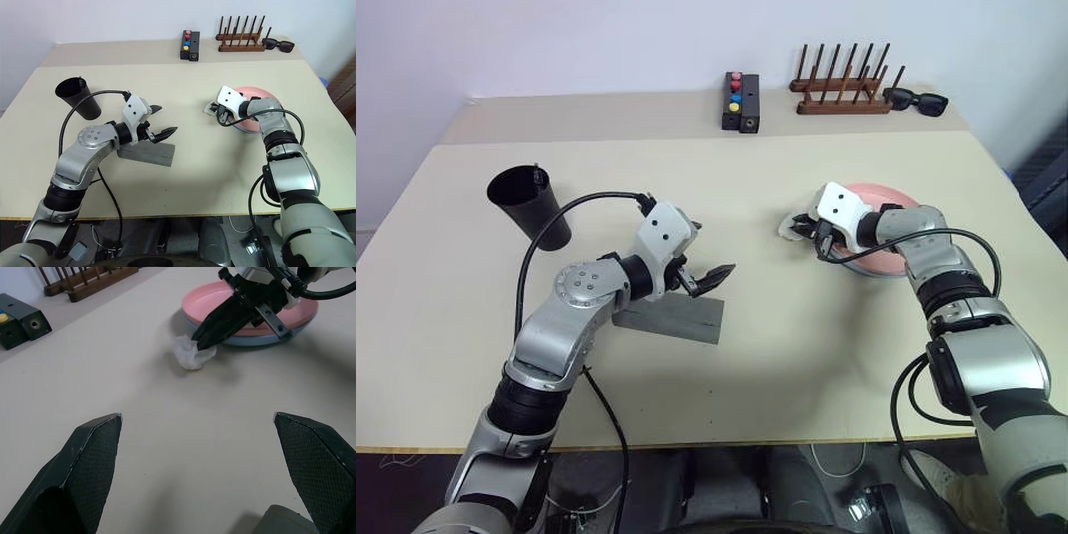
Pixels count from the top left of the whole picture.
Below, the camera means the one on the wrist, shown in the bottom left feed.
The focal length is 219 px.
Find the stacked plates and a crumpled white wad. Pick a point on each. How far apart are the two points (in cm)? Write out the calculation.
Stacked plates: pixel (300, 314), depth ≈ 30.6 cm
Crumpled white wad: pixel (191, 356), depth ≈ 26.5 cm
Difference across the image ≈ 17.2 cm
Depth difference = 30.6 - 26.5 = 4.1 cm
Distance = √(difference across the image² + depth difference²) = √(17.2² + 4.1²) = 17.7 cm
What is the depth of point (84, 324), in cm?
41.1
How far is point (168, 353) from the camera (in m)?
0.305
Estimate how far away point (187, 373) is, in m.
0.270
